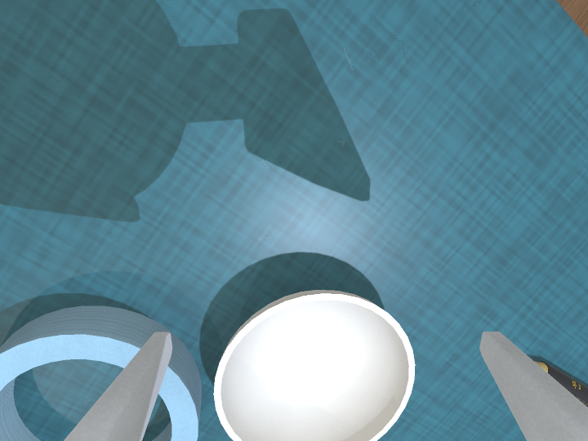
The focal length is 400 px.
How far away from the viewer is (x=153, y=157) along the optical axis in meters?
0.171

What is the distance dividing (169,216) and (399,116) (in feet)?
0.368

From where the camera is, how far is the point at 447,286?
211mm

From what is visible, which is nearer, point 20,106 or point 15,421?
point 20,106

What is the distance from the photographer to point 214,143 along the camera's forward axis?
173 millimetres

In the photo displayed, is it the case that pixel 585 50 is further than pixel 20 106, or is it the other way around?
pixel 585 50

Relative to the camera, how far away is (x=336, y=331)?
0.204 meters

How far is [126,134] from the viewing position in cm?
16.7

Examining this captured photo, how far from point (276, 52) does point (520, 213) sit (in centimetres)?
14.4

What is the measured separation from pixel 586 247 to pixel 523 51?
0.111 meters

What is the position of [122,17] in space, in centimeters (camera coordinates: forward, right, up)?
(15.4, -6.6, 7.7)

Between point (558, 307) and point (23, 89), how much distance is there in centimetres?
28.0

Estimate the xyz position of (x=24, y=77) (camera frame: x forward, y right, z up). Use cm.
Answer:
(15.5, -10.3, 5.5)

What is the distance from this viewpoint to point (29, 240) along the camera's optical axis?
17.3cm

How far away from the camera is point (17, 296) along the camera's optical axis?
0.587 ft

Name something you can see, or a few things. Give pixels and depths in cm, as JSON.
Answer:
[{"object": "pen", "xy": [567, 382], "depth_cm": 22.9}, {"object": "bowl", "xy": [314, 371], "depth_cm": 20.9}]

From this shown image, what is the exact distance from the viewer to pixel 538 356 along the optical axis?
0.234m

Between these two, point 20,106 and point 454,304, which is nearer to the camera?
point 20,106
